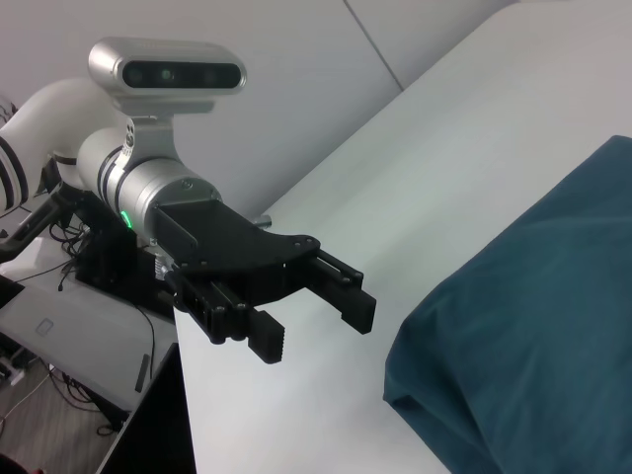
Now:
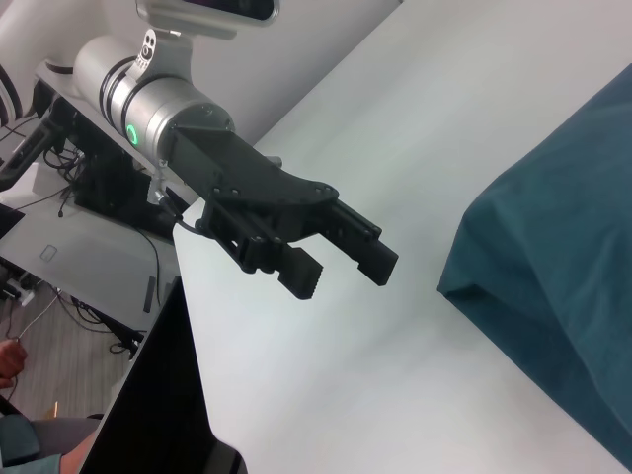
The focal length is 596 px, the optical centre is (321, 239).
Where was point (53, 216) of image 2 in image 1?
[53, 290]
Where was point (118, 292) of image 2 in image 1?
[111, 370]
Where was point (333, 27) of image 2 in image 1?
[339, 107]
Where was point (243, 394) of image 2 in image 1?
[237, 458]
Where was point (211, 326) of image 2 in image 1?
[207, 389]
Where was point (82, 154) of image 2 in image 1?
[88, 229]
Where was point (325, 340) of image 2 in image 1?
[324, 400]
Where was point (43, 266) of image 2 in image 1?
[38, 339]
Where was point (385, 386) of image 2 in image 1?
[385, 445]
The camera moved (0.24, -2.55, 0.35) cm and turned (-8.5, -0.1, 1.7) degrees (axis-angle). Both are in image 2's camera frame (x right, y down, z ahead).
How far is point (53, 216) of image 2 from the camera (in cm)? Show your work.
Same point in image 1: (53, 290)
Lens distortion: small
Corrected for the turn = (53, 290) rotated by (8.5, 0.1, -1.7) degrees = (55, 209)
Shift in y = 209 - 216 = -7 px, too small to triangulate
Depth ≈ 196.1 cm
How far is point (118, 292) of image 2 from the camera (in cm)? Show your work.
Same point in image 1: (111, 370)
Lens distortion: small
Corrected for the turn = (111, 370) rotated by (8.5, 0.1, -1.7) degrees = (119, 286)
Shift in y = 286 - 292 = -6 px, too small to triangulate
Depth ≈ 204.7 cm
